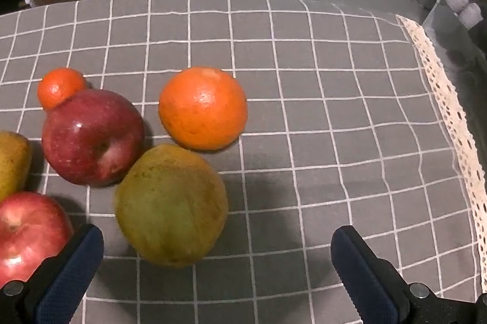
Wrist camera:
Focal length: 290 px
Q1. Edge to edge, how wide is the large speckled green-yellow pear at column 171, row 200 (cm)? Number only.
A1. 6.4

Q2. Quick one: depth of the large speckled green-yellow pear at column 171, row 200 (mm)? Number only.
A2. 151

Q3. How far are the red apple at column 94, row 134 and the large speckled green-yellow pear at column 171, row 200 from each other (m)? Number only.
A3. 0.065

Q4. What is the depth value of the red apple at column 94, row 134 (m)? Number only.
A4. 0.169

